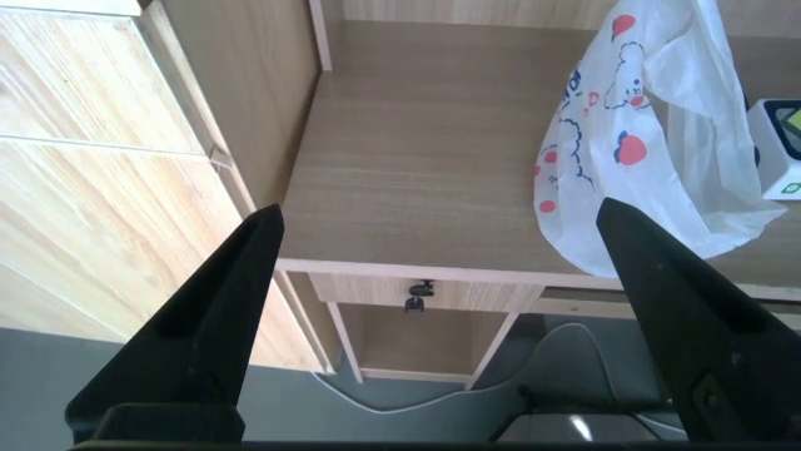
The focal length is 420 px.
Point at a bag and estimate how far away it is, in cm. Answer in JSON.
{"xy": [651, 138], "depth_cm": 36.2}
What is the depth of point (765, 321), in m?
0.080
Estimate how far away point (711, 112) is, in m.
0.488
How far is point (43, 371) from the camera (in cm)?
111.9
